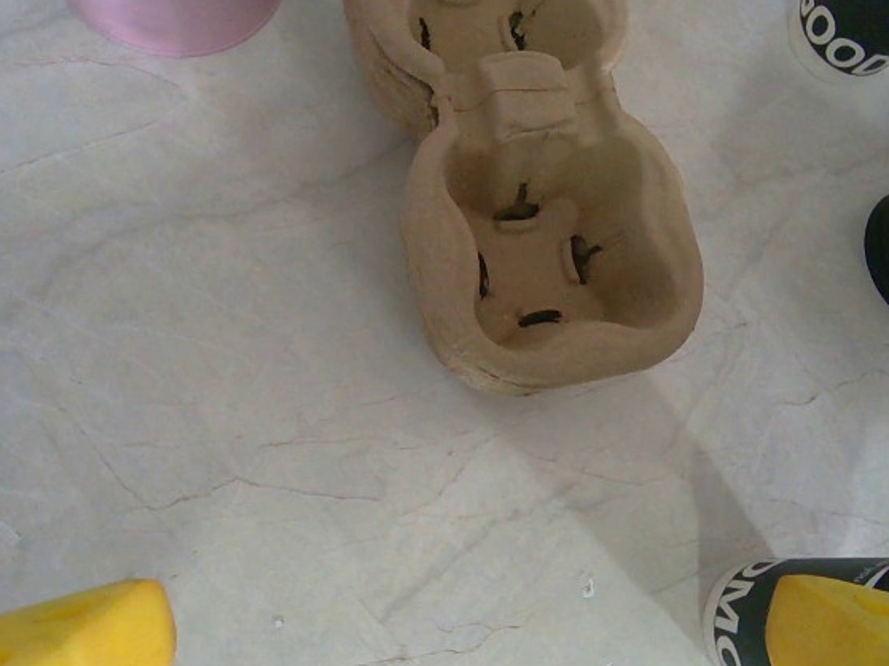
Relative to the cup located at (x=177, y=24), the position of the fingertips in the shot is lower.
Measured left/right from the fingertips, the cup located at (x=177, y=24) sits 12.5 centimeters to the left.
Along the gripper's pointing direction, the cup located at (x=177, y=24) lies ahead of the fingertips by 24.3 centimeters.
